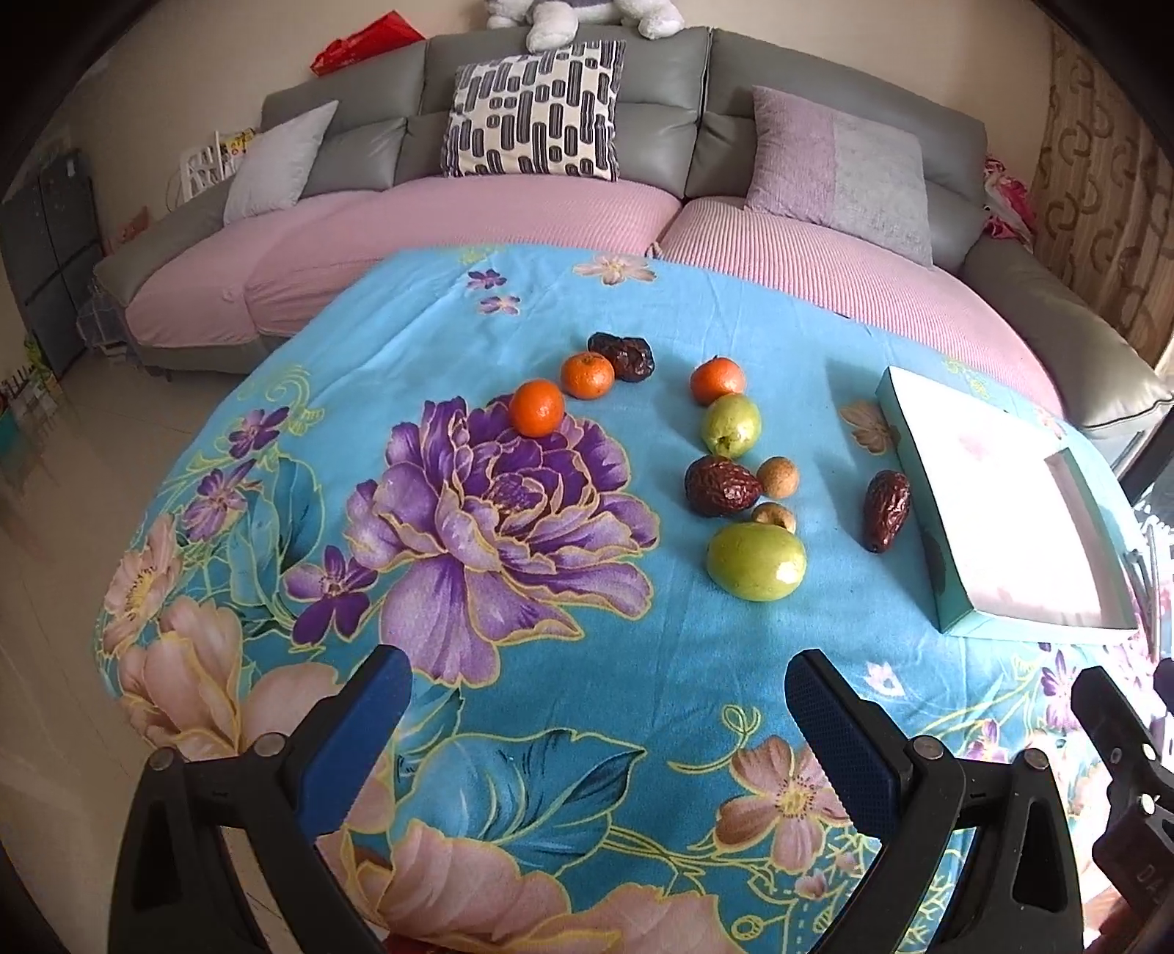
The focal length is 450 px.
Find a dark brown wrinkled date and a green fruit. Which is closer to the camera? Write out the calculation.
Dark brown wrinkled date: at (886, 498), depth ≈ 23.6 cm
Green fruit: at (756, 561), depth ≈ 20.4 cm
Depths: 20.4 < 23.6
Answer: green fruit
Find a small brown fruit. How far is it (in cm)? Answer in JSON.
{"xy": [780, 475], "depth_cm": 25.0}
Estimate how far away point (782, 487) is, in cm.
25.0
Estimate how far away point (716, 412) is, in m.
0.265
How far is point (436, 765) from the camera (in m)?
0.162
